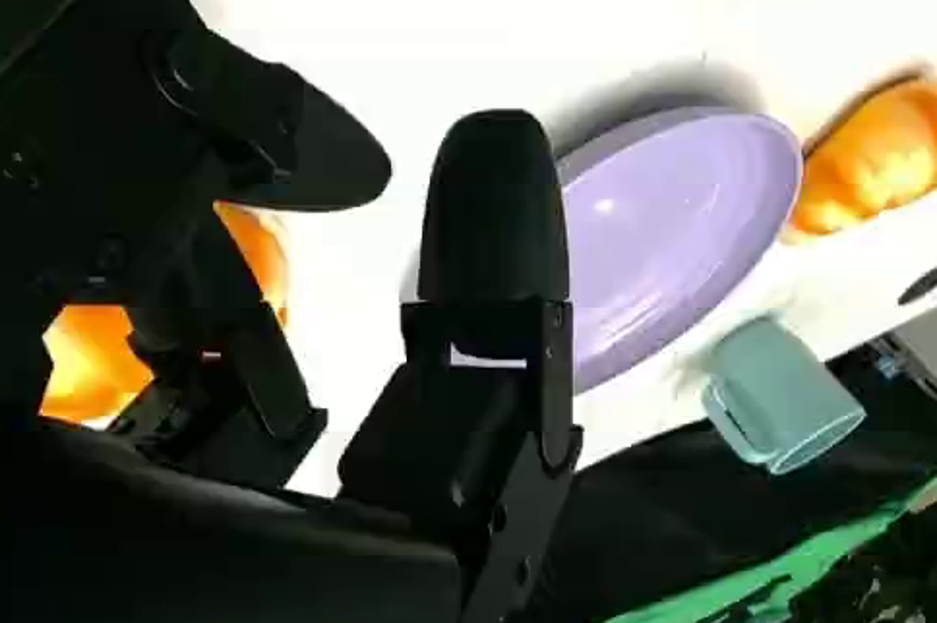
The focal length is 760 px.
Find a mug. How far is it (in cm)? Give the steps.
Location: (775, 403)
Edge pixels: (719, 342), (821, 454)
Span in pixels = √((821 - 719)² + (454 - 342)²) = 151 px
Actual span ≈ 11.0 cm
Depth = focal length × actual span / span in pixels = 760 × 11.0 / 151 = 55.4 cm
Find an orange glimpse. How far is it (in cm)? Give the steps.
Location: (899, 146)
Edge pixels: (851, 112), (889, 207)
Span in pixels = √((889 - 851)² + (207 - 112)²) = 102 px
Actual span ≈ 5.2 cm
Depth = focal length × actual span / span in pixels = 760 × 5.2 / 102 = 38.7 cm
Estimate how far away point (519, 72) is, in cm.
25.2
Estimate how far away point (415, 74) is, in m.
0.232
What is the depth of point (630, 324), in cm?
42.9
